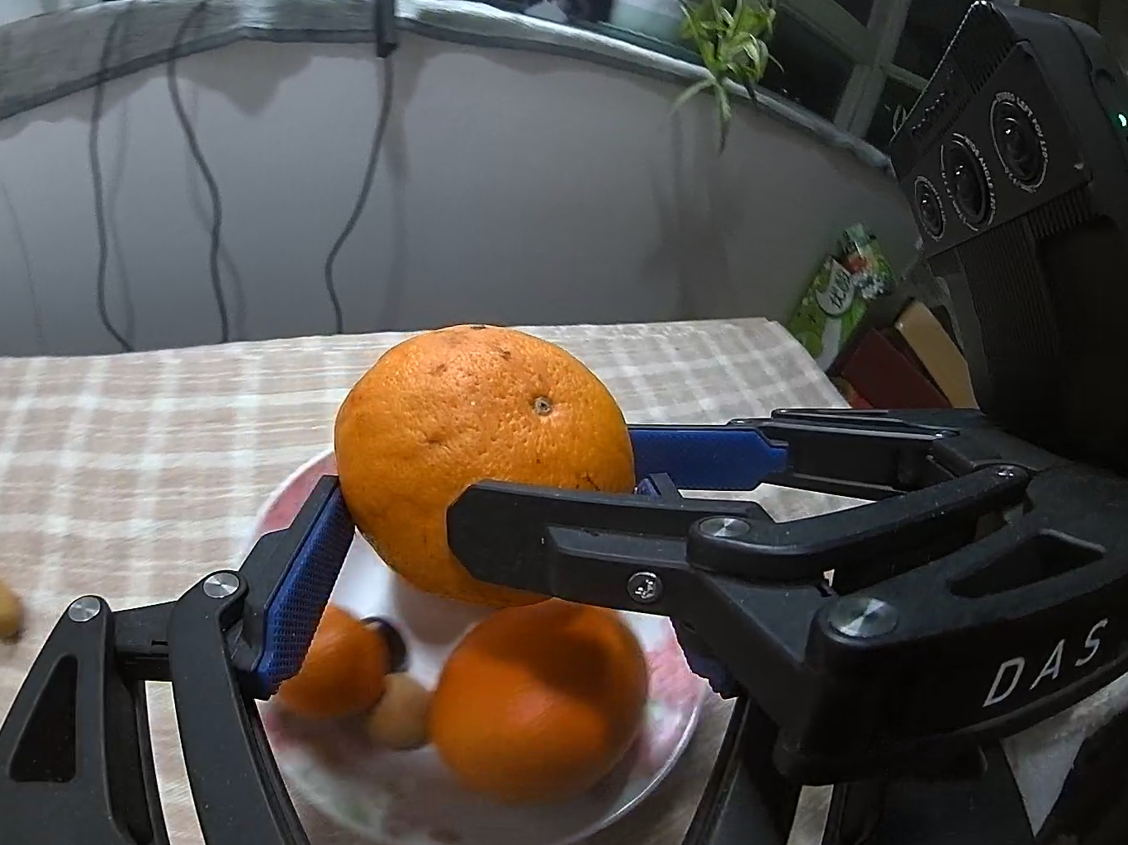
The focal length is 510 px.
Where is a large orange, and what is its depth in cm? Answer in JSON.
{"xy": [462, 406], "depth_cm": 10.0}
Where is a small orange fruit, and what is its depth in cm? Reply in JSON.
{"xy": [342, 678], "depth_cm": 11.6}
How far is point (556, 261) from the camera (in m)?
0.56
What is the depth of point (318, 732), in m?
0.12
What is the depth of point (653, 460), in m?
0.14
